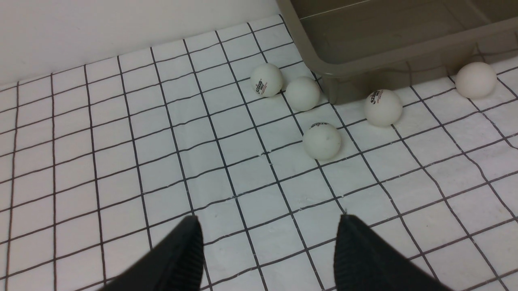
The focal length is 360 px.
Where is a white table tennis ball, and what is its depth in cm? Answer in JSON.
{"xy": [475, 81], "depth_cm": 39.9}
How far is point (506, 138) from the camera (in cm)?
38.8
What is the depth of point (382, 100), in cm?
38.7
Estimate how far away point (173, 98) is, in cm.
47.2
